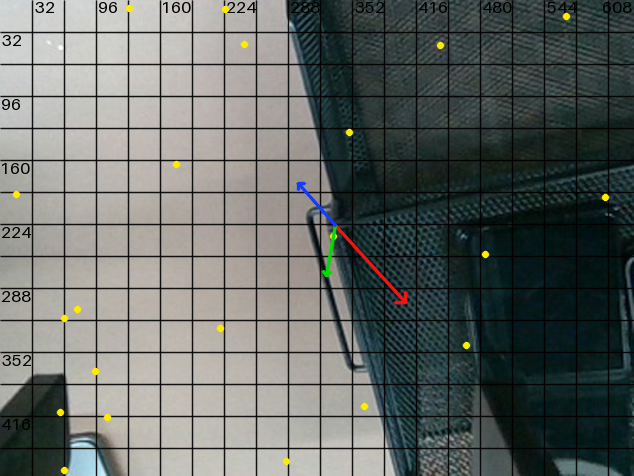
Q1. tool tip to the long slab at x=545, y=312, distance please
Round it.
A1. 19 centimetres

